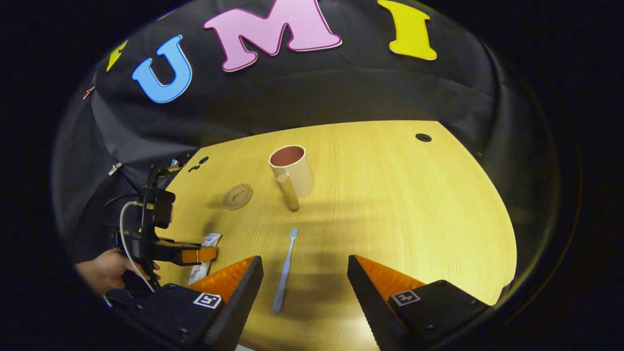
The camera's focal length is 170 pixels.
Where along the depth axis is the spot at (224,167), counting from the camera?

Around 21.7 in

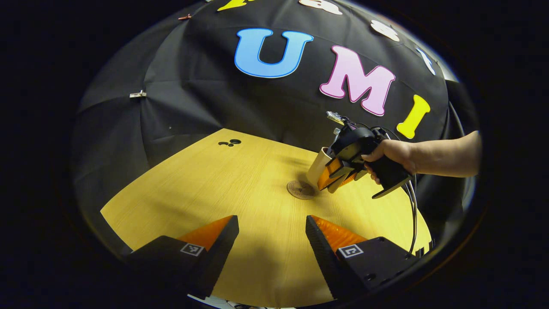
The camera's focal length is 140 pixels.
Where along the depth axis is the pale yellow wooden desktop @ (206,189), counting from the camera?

Around 11.9 in

